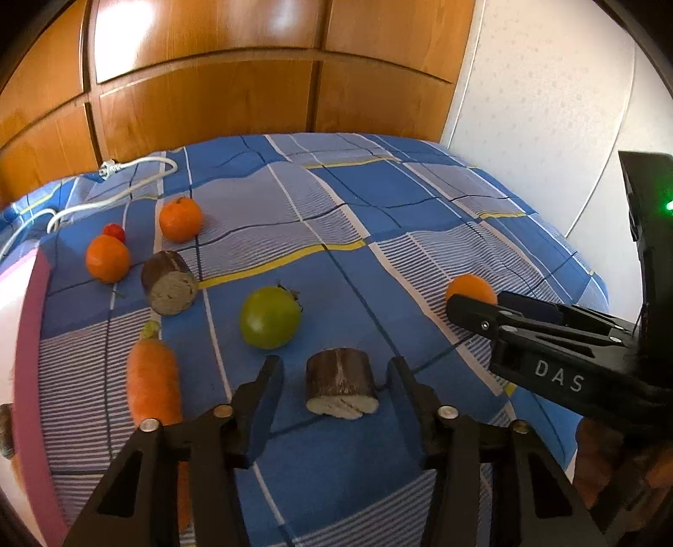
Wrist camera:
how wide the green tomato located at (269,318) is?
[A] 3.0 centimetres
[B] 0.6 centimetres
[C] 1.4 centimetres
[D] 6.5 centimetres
[A]
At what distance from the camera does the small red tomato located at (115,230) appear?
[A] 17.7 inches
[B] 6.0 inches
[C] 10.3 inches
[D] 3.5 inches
[B]
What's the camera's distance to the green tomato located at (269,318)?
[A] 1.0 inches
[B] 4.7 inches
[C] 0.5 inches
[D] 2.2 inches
[B]
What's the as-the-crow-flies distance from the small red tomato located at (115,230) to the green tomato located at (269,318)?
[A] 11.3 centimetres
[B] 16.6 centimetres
[B]
